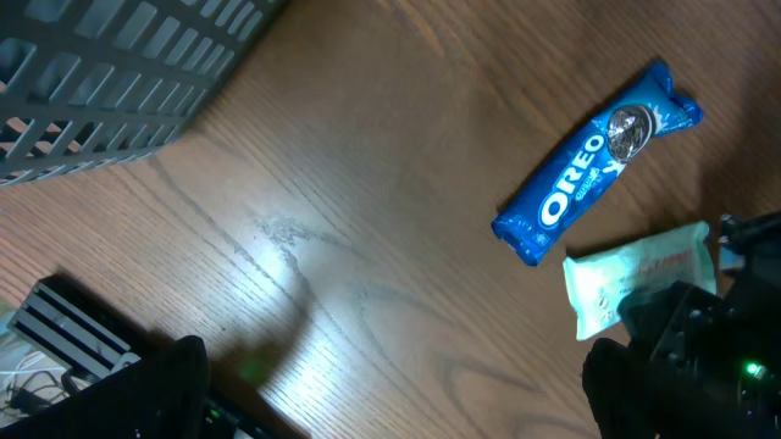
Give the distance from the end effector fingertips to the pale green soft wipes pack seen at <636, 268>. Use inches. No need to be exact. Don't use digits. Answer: Thirteen inches.
